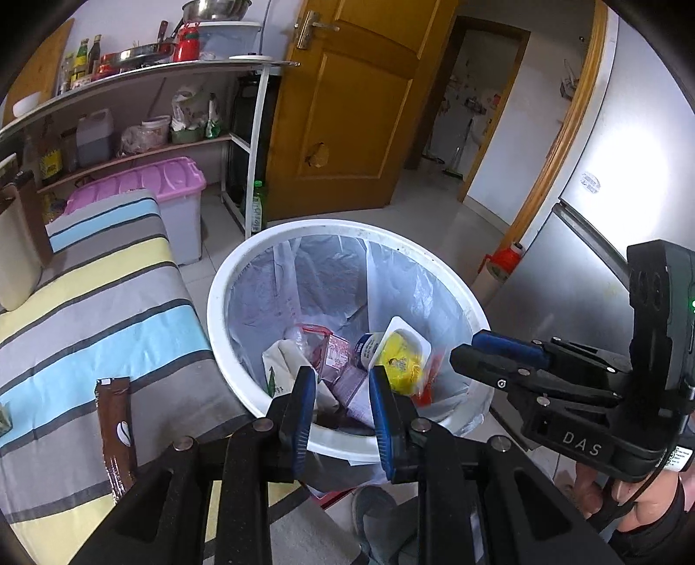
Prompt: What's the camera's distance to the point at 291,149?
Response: About 38.2 inches

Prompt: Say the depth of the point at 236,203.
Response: About 44.0 inches

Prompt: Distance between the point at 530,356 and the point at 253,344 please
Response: About 9.3 inches

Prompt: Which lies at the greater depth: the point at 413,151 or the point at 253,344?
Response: The point at 413,151

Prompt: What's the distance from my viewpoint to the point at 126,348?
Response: About 5.3 inches

